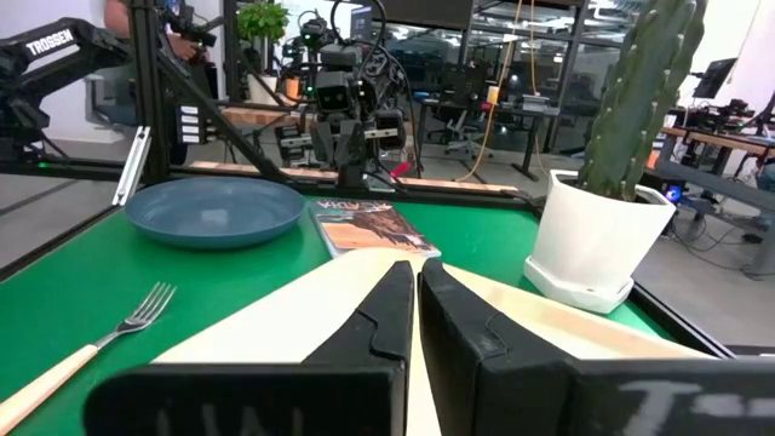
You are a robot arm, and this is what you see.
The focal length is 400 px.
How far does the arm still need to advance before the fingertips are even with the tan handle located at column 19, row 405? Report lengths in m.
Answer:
Still 0.106 meters.
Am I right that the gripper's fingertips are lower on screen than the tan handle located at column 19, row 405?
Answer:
No.
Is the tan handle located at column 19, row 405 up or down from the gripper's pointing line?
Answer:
For pointing at the tan handle located at column 19, row 405, the required vertical shift in the tool frame is down.
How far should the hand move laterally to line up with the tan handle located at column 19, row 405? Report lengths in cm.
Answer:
25.7 centimeters left to line up with the tan handle located at column 19, row 405.
